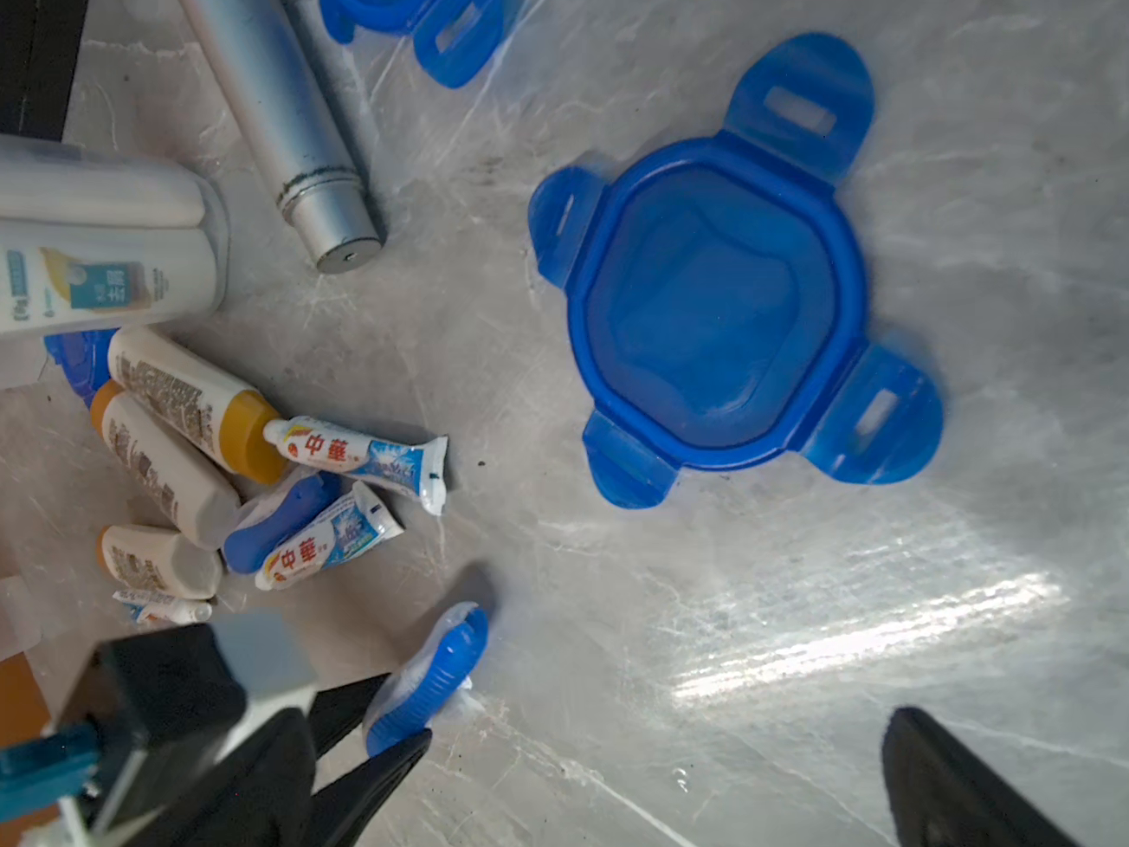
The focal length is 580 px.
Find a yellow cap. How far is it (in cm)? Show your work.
Pixel: (254, 457)
Edges: (239, 473), (270, 407)
Span in pixels = √((270 - 239)² + (473 - 407)²) = 73 px
Physical span ≈ 3.4 cm
Distance from the camera = focal length · physical span / span in pixels = 580 · 3.4 / 73 = 27.0 cm
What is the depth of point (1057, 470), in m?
0.136
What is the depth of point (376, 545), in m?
0.263
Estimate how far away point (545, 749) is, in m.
0.241
